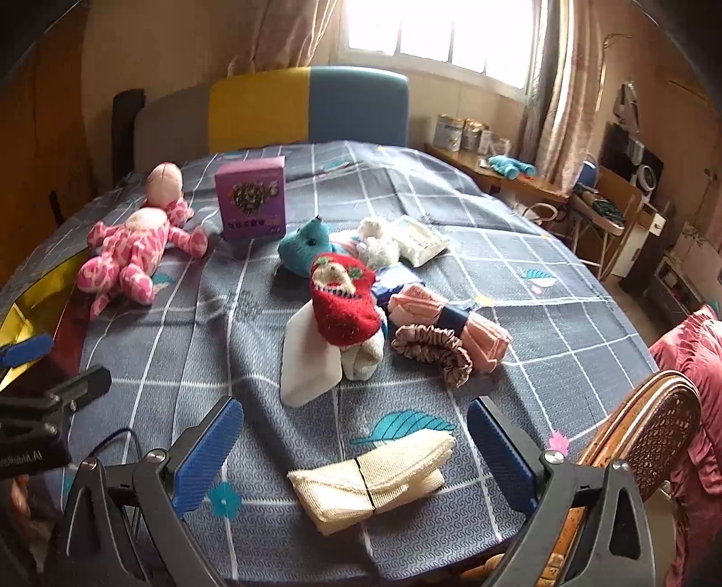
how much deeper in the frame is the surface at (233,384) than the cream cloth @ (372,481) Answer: 66 millimetres
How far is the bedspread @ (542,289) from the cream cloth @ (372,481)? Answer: 390 millimetres
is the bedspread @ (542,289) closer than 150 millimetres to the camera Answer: no
